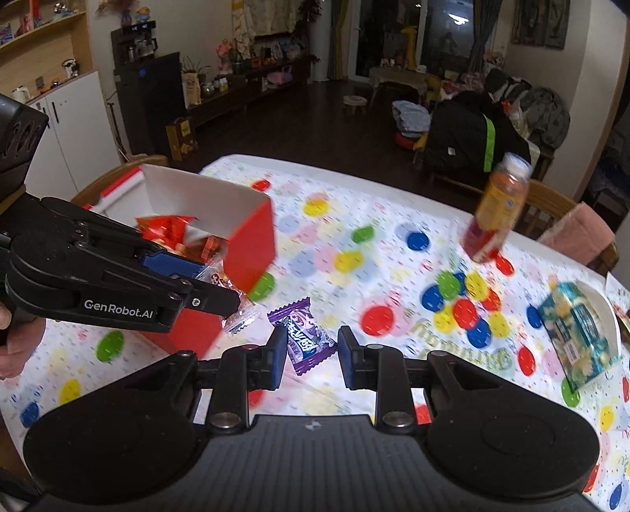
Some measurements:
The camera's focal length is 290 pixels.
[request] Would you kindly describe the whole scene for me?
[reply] A black gripper is held over a table with a colourful spotted covering, where there are wrapped items, an open box, a bottle and a packet. Another black gripper reaches in from the left, with part of a hand visible at the edge. Behind the table is a home interior with dark flooring, cabinets, chairs and glass doors.
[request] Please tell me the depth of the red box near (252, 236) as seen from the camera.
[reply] Around 35.1 cm
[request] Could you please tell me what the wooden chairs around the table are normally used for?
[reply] They are normally used for sitting on.
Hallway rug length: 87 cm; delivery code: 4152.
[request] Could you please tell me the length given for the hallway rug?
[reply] 87 cm
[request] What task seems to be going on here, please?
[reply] Picking up wrapped snacks with grippers
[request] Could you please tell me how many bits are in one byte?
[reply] Eight bits
